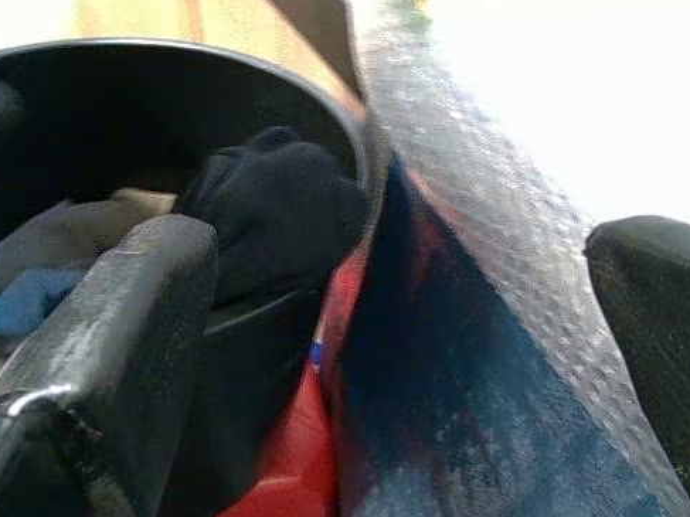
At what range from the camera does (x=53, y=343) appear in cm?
5.9

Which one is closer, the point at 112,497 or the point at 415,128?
the point at 112,497

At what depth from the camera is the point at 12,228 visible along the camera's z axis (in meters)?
0.404

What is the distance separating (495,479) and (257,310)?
14.7 cm

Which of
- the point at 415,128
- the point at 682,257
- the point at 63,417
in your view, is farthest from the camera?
the point at 415,128

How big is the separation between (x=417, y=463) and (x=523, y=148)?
9.49 inches

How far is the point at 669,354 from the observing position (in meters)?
0.084

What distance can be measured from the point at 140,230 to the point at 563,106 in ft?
0.419

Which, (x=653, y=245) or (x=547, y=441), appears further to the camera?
(x=547, y=441)

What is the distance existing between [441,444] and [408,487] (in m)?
0.059

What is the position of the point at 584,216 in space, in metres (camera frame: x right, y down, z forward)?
(0.066, -0.012, 0.160)

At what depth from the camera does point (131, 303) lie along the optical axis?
6.4 centimetres

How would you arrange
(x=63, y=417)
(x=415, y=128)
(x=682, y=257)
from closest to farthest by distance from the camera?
1. (x=63, y=417)
2. (x=682, y=257)
3. (x=415, y=128)

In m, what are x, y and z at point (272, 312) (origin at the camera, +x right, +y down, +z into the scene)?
(-0.032, 0.023, 0.244)

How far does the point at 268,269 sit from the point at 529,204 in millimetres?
113

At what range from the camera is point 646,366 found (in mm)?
90

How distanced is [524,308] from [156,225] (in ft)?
0.471

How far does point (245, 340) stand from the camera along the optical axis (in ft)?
0.798

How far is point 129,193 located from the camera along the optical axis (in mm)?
456

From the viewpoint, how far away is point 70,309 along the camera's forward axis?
0.063 m

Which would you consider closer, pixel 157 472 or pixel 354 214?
pixel 157 472

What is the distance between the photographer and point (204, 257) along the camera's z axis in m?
0.088

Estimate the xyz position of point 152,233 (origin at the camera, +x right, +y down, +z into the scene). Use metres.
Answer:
(-0.029, -0.004, 0.084)
